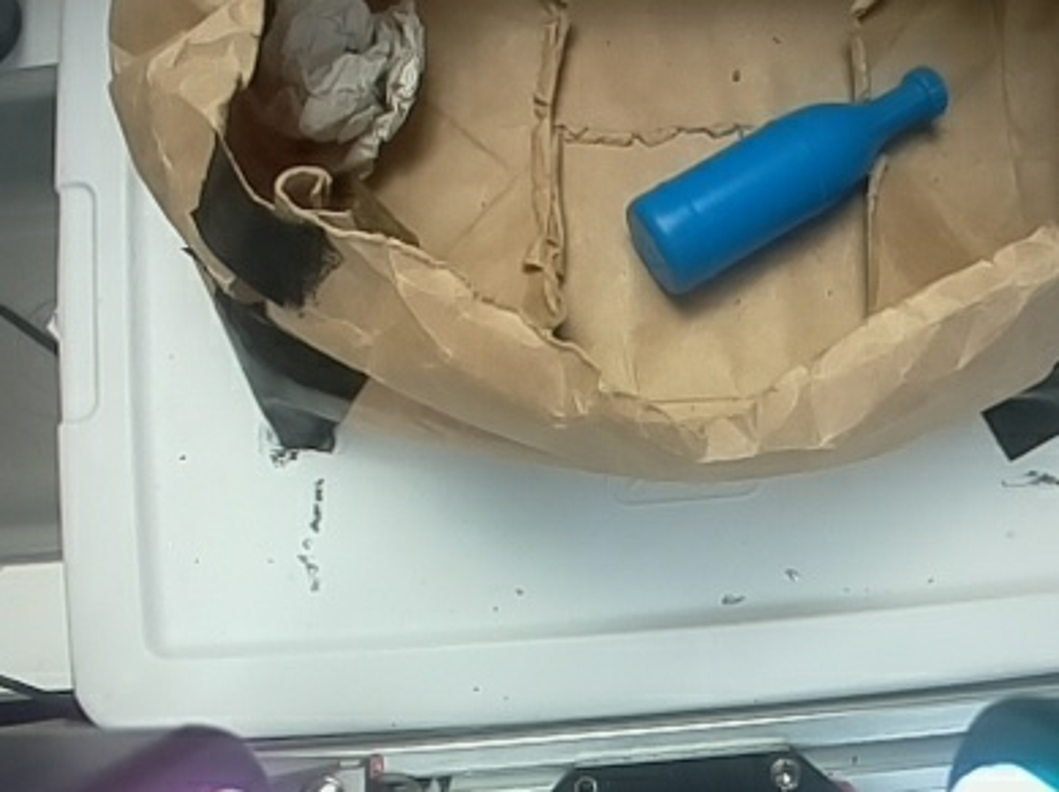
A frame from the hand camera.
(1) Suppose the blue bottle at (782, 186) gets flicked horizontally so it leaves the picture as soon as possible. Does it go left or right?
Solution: right
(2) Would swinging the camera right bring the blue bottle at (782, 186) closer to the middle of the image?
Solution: yes
